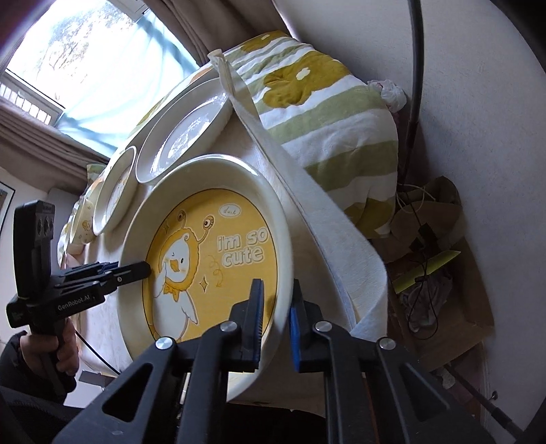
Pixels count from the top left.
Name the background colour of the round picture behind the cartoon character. Yellow-orange
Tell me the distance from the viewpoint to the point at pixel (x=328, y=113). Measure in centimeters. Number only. 37.1
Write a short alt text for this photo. A wide-angle view of a round plate with a cartoon character on it, with black gripper fingers in front and a hand holding a black device at the left.
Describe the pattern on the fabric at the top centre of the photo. The fabric has wide green and white stripes with mustard-yellow shapes on it.
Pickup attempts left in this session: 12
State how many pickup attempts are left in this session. There are 12 pickup attempts left in this session.
